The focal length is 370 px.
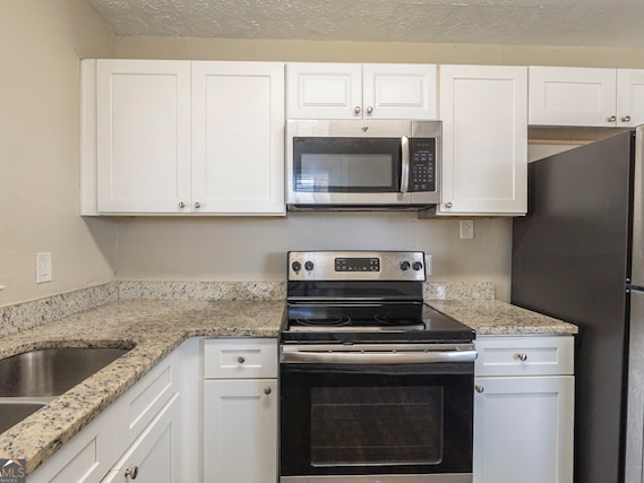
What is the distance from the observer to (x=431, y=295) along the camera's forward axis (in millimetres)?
2146

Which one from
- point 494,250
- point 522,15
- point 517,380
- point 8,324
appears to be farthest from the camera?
point 494,250

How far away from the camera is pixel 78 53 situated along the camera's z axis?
1.70 m

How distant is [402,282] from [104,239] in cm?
162

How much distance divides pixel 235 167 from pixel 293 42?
0.88 m

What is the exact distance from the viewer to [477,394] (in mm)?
1558

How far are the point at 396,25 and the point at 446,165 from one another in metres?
0.81

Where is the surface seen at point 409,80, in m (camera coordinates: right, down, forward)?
(0.43, -0.79, 1.81)

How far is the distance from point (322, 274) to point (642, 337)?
1.32m

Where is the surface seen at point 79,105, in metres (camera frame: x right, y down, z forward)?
(-1.15, -0.64, 1.72)

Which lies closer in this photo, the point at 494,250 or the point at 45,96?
the point at 45,96

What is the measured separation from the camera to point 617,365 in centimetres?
139

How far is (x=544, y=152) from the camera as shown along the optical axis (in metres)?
2.17

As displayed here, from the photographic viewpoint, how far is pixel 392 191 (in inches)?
69.5

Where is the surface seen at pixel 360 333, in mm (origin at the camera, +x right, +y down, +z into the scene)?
(153, 366, 1462)

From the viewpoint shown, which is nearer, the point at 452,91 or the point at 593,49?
the point at 452,91

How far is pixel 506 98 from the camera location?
1.83m

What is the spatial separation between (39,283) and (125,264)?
25.2 inches

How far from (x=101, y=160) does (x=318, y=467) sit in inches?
66.2

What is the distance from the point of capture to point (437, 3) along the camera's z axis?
5.77ft

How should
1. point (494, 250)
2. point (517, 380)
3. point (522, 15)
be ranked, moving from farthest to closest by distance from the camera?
point (494, 250) > point (522, 15) > point (517, 380)

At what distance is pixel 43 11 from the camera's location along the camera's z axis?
1452 millimetres

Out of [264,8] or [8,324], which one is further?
[264,8]
